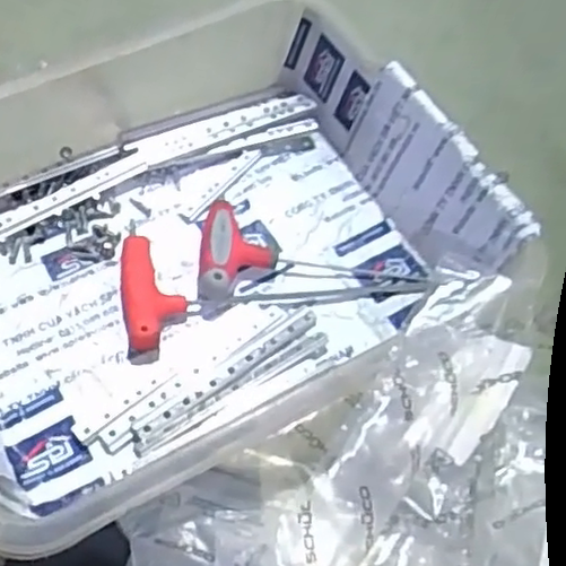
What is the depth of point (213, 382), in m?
0.44
